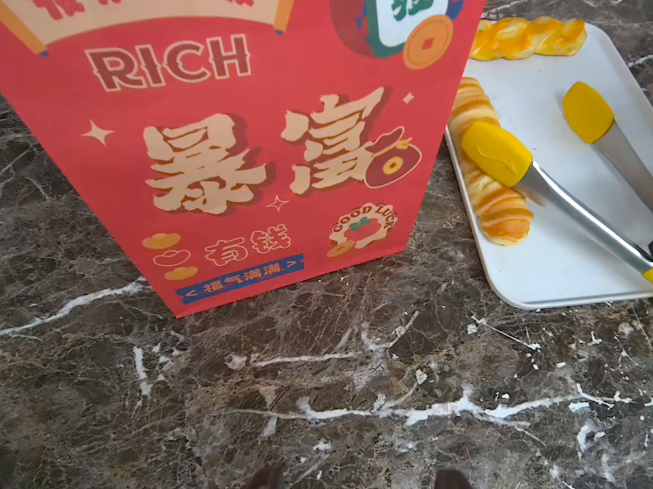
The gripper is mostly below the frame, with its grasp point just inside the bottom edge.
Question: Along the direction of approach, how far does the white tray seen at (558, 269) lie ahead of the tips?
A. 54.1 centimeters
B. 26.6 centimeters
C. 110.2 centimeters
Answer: B

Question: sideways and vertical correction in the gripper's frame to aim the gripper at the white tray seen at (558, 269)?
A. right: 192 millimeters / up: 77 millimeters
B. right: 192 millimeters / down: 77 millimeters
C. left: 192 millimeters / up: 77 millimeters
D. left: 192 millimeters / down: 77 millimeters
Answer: B

